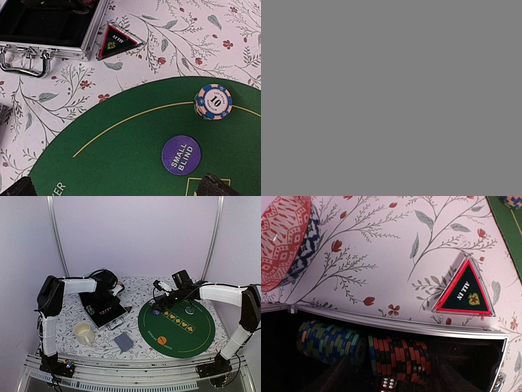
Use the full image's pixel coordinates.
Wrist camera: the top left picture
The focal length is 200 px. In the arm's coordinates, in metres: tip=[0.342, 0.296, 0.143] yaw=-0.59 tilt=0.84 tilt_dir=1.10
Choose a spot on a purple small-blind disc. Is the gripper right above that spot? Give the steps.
Purple small-blind disc: pixel (181, 153)
Where the gripper would land: (132, 175)
Gap right in the picture ≈ 0.058 m
Gap up in the picture ≈ 0.021 m
Picture right, in the arm's axes = (cos(yaw), sin(yaw)) = (cos(-0.59), sin(-0.59)) = (0.831, -0.556)
Picture up, in the arm's axes = (-sin(yaw), cos(yaw)) = (0.556, 0.831)
Move = gap right * picture right + gap up * picture up = 0.058 * (0.831, -0.556) + 0.021 * (0.556, 0.831) = (0.060, -0.015) m
Target = tip + move = (0.342, 0.296) + (0.060, -0.015) = (0.402, 0.281) m
Distance to move = sqrt(0.060^2 + (-0.015)^2) = 0.062 m
Lined up (within 0.02 m)? 0.062 >= 0.02, so no
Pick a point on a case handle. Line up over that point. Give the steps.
Case handle: pixel (23, 62)
Where the gripper would land: (132, 175)
Gap right in the picture ≈ -0.166 m
Gap up in the picture ≈ 0.168 m
Picture right, in the arm's axes = (cos(yaw), sin(yaw)) = (cos(-0.59), sin(-0.59)) = (0.831, -0.556)
Picture up, in the arm's axes = (-sin(yaw), cos(yaw)) = (0.556, 0.831)
Move = gap right * picture right + gap up * picture up = -0.166 * (0.831, -0.556) + 0.168 * (0.556, 0.831) = (-0.045, 0.232) m
Target = tip + move = (0.342, 0.296) + (-0.045, 0.232) = (0.297, 0.528) m
Distance to move = sqrt((-0.045)^2 + 0.232^2) = 0.236 m
Lined up already (within 0.02 m)? 0.236 >= 0.02, so no
